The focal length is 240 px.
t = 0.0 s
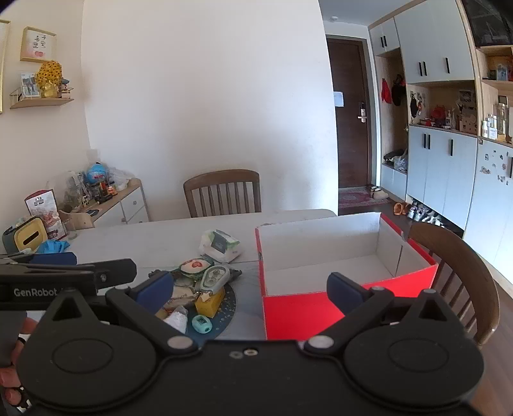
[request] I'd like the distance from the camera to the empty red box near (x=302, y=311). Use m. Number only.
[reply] 0.30
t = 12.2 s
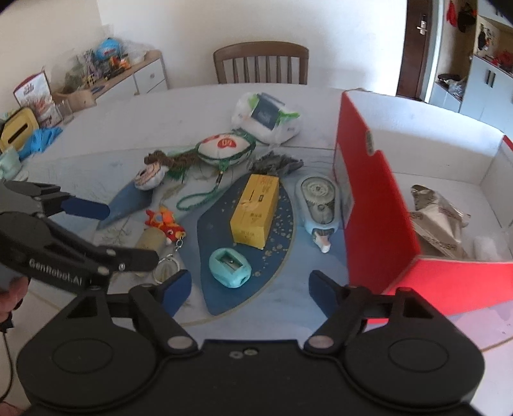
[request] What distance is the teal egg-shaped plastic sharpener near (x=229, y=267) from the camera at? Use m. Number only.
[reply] 0.20
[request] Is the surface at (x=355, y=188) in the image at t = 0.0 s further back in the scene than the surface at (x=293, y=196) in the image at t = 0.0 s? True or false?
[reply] true
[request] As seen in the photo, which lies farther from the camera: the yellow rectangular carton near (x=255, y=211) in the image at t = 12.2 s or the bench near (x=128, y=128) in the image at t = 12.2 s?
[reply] bench
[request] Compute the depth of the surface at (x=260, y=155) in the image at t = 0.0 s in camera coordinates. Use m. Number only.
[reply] 1.41
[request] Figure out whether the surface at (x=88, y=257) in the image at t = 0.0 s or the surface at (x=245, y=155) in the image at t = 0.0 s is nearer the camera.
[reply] surface at (x=88, y=257) in the image at t = 0.0 s
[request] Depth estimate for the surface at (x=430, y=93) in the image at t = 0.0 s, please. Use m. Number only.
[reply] 1.80
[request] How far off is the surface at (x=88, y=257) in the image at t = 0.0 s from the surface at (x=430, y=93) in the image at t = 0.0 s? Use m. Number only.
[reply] 3.16
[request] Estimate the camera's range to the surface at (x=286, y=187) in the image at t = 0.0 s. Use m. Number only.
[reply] 1.50
